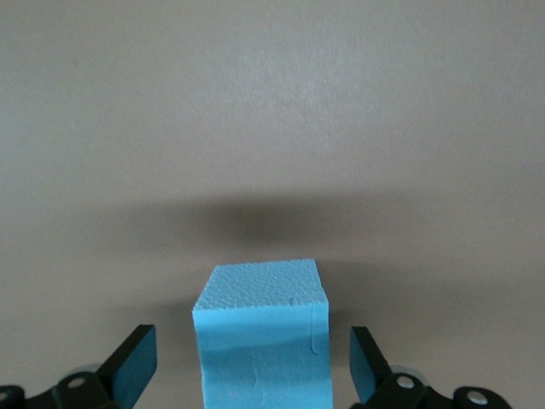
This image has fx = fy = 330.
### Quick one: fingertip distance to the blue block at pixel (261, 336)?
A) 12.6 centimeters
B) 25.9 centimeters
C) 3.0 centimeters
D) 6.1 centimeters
C)

